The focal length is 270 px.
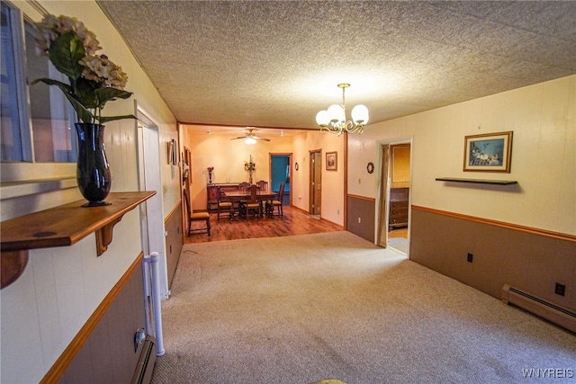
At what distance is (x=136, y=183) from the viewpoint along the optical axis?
1.89m

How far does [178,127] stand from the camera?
4.82 metres

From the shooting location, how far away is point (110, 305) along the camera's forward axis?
4.31 ft

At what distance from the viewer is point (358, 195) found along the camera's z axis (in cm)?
553

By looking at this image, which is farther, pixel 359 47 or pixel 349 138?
pixel 349 138

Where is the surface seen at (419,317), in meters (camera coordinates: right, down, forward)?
(1.29, 1.23, 2.62)

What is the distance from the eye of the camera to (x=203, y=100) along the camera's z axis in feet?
10.5

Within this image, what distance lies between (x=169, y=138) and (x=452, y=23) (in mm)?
3375

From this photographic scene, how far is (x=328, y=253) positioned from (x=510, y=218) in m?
2.46

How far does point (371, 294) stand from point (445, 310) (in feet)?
2.40

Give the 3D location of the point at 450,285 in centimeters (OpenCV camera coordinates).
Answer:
(202, 117, 333)

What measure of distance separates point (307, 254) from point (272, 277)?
105 cm

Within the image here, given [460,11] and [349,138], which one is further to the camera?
[349,138]

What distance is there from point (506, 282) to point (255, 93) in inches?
136

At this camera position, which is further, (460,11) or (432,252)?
(432,252)

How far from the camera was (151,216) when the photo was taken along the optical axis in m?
2.87

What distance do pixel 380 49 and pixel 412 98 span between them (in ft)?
5.11

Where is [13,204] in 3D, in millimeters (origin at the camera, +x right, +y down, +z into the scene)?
(-720, 33, 703)

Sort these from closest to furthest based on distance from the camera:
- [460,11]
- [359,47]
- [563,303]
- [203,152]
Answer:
[460,11] < [359,47] < [563,303] < [203,152]

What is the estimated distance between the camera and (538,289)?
2.66 metres

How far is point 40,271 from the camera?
31.5 inches

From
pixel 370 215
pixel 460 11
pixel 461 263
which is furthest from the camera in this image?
pixel 370 215

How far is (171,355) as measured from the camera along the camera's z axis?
6.90 feet
